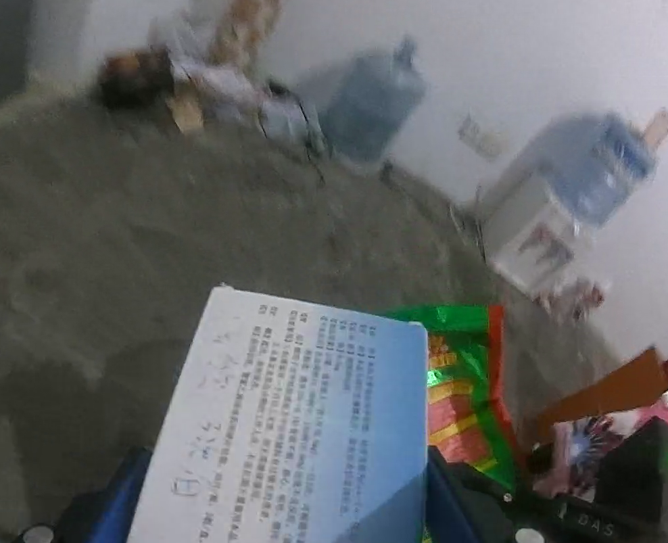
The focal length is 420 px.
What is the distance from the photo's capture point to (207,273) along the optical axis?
0.816 meters

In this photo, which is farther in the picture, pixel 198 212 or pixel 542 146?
pixel 542 146

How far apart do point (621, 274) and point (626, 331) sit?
369mm

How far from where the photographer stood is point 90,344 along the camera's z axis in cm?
59.5

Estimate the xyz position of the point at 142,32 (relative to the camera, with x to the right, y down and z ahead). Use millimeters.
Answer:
(-617, -885, 1186)

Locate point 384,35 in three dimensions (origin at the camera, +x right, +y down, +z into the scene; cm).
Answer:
(19.7, -82.3, 127.3)

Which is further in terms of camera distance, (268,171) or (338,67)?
(338,67)

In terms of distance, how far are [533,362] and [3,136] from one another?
170.8 centimetres

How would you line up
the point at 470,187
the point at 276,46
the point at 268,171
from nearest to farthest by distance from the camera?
the point at 268,171, the point at 276,46, the point at 470,187

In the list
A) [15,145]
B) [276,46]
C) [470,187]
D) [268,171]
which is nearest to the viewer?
[15,145]

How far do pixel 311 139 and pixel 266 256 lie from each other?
59.9 centimetres

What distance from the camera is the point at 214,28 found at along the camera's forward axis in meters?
1.266

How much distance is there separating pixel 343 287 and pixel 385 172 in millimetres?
712

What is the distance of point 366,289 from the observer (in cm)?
103.4

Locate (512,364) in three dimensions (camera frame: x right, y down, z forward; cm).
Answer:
(56.0, 26.2, 118.5)

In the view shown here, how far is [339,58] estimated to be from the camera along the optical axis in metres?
1.355

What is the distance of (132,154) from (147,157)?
1.61 inches

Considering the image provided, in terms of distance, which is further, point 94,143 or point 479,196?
point 479,196

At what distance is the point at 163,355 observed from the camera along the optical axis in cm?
65.4

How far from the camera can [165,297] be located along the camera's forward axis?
73.0 centimetres

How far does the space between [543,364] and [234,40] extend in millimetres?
1510

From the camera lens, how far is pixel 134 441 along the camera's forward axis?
534 mm

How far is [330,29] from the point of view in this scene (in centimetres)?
129.1
